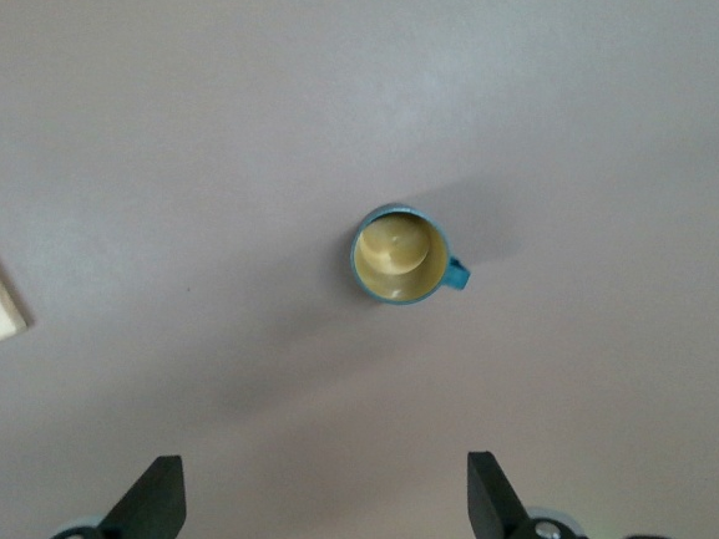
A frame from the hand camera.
what is distance of the cup at [400, 257] to the camera
Roughly is fine. Write numbers in words. -> fifty centimetres
how far apart the spot at pixel [67, 311] and the cup at [400, 257]
Roughly is fine. Write numbers in words. -> thirty-seven centimetres
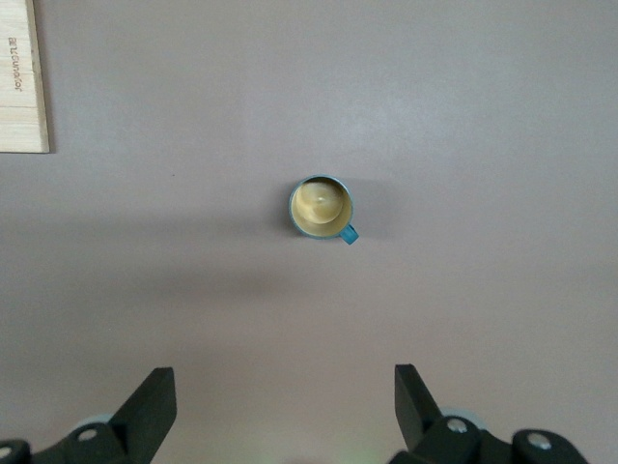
what is distance of the spot at pixel [561, 366] to the camera
Roughly is fine. Write numbers in words. -> sixty-three centimetres
how far apart the spot at pixel [391, 123] and the cup at [321, 207]
Roughly is fine. Write numbers in words. -> sixteen centimetres
